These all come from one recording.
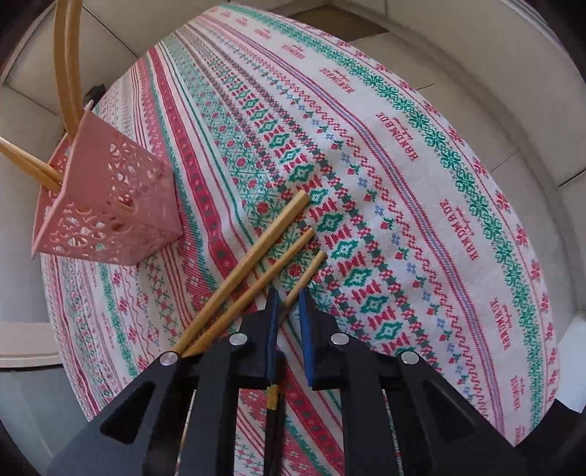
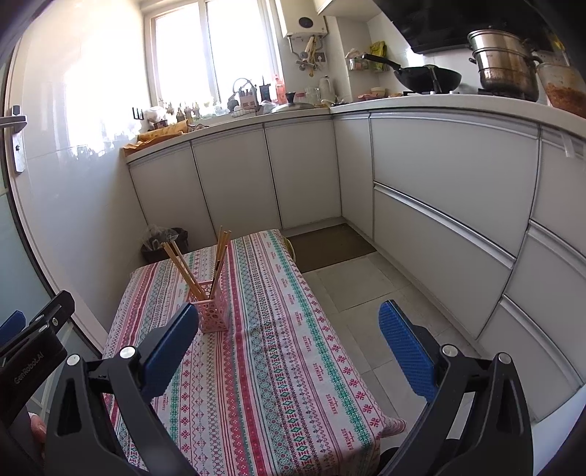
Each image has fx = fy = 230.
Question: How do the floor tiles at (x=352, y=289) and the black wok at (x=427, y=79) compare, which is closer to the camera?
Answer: The black wok.

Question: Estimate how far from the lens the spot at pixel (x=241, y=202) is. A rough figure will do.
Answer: About 127 centimetres.

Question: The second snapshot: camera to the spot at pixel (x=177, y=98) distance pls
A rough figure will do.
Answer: About 139 centimetres.

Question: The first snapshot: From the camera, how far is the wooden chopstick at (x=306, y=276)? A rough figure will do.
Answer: About 13 centimetres.

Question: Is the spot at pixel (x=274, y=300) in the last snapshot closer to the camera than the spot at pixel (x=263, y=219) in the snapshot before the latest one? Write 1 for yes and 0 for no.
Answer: 0

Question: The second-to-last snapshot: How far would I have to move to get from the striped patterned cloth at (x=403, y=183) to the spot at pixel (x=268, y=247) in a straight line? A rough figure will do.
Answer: About 9 centimetres.

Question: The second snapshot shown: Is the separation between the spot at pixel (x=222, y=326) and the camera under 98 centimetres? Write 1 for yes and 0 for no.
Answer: 1

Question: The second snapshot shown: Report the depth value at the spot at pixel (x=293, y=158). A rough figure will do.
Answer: About 122 centimetres.

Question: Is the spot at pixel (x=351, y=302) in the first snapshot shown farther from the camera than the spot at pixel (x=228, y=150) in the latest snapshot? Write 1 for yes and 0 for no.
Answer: 0

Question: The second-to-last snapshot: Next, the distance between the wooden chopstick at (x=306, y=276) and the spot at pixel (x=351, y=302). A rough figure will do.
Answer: About 3 centimetres.

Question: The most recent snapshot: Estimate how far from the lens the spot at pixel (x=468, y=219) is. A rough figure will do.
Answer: About 49 centimetres.

